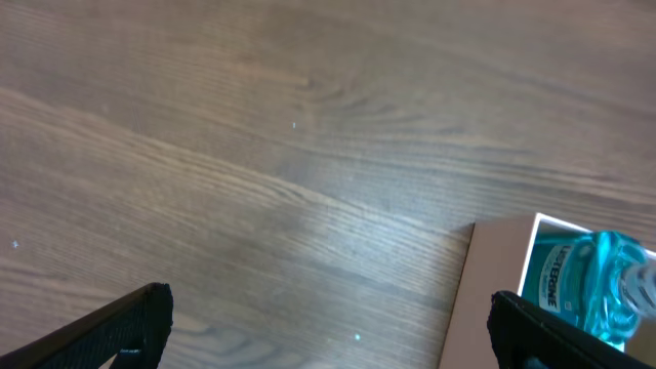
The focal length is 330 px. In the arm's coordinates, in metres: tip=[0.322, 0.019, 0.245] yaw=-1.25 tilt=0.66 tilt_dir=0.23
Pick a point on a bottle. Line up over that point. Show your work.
Bottle: at (590, 275)
Where the gripper would land: (310, 268)
Error right in the picture ≈ 0.190 m
Error up in the picture ≈ 0.001 m
Picture right, in the arm's axes = (cos(yaw), sin(yaw)) = (cos(-1.25), sin(-1.25)) = (0.315, -0.949)
Picture up, in the arm's axes = (-sin(yaw), cos(yaw)) = (0.949, 0.315)
Move = error right * picture right + error up * picture up = 0.190 * (0.315, -0.949) + 0.001 * (0.949, 0.315) = (0.061, -0.180) m
Goal = tip + move = (0.322, 0.019) + (0.061, -0.180) = (0.383, -0.161) m
Length of the move = sqrt(0.061^2 + (-0.180)^2) = 0.190 m
Already lined up (within 0.02 m)? 0.190 >= 0.02, so no
